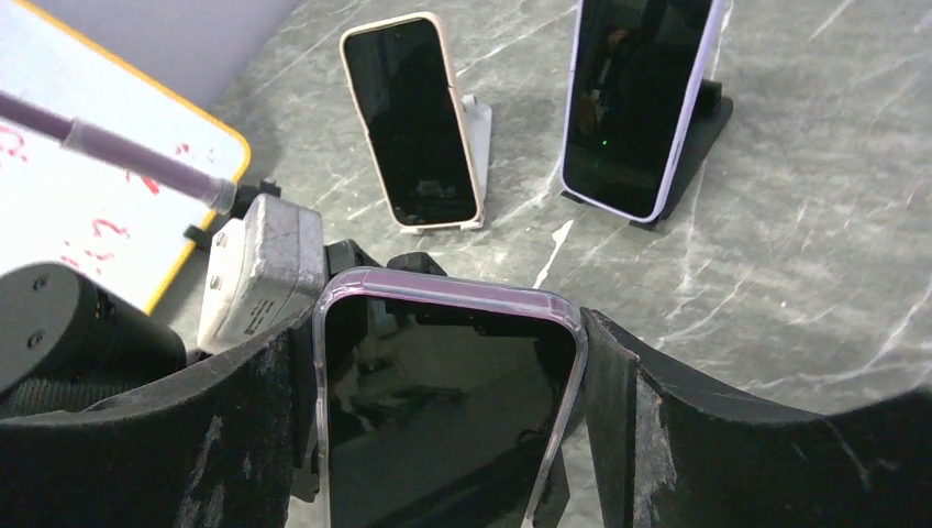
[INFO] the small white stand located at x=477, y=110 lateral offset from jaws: Right 0.3 in
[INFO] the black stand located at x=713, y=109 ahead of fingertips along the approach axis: 9.2 in
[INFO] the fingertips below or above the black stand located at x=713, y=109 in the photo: Below
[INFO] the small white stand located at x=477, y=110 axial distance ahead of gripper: 11.8 in
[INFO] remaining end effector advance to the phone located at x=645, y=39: 6.8 in
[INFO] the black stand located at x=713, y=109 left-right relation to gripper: Right
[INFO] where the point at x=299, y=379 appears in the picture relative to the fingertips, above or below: Below
